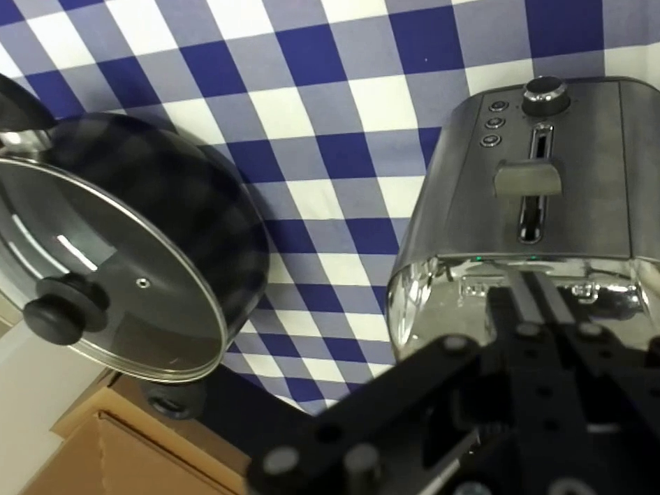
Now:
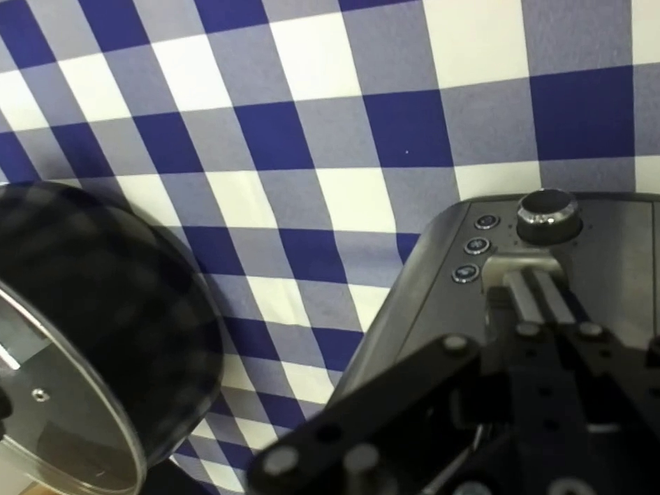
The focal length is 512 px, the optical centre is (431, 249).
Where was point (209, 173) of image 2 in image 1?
[251, 93]
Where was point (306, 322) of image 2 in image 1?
[340, 215]
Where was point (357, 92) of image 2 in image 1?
[384, 12]
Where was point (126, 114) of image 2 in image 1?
[173, 46]
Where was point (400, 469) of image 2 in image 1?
on the gripper
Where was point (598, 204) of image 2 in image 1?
[580, 86]
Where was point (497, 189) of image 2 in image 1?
[500, 83]
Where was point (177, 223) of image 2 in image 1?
[221, 141]
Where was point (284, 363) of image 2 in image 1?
[320, 254]
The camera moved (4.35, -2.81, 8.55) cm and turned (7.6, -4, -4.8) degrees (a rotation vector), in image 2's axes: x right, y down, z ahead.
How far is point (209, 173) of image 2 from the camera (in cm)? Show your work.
Same point in image 1: (251, 93)
Lens distortion: small
With the camera's turn undone = (251, 93) rotated by (-7.6, 4, 4.8) degrees = (305, 155)
Parallax in x = 305 - 209 = 96 px
Pixels from centre = 305 - 431 = -126 px
Depth = (focal length · move right - pixels from centre · move ahead) / parallax = (512 · 4.35 - (-126) · 8.55) / 96 = (2227.2 - (-1077.3)) / 96 = 3304.5 / 96 = 34.4 cm
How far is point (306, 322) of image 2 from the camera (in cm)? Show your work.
Same point in image 1: (340, 215)
Lens distortion: small
With the camera's turn undone = (340, 215) rotated by (-7.6, 4, 4.8) degrees = (377, 277)
Parallax in x = 377 - 306 = 71 px
Pixels from centre = 377 - 431 = -54 px
Depth = (focal length · move right - pixels from centre · move ahead) / parallax = (512 · 4.35 - (-54) · 8.55) / 71 = (2227.2 - (-461.7)) / 71 = 2688.9 / 71 = 37.9 cm
